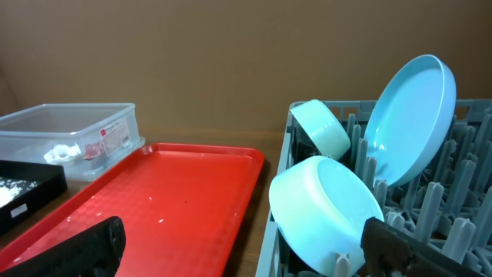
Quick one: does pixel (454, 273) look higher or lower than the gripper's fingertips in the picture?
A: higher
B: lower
B
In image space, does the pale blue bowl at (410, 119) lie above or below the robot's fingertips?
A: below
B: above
B
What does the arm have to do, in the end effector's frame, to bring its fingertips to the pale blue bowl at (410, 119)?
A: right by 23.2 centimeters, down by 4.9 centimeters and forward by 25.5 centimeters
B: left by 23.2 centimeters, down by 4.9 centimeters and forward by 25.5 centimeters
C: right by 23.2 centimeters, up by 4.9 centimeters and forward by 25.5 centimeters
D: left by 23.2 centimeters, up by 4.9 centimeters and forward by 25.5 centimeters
A
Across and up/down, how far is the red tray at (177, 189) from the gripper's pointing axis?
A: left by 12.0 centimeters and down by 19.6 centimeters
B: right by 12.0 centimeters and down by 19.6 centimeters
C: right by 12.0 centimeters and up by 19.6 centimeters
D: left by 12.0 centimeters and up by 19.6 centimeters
A
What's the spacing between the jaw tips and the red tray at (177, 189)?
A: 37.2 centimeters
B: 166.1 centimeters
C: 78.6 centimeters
A
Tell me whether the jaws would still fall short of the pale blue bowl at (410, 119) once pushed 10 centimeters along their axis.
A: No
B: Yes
B
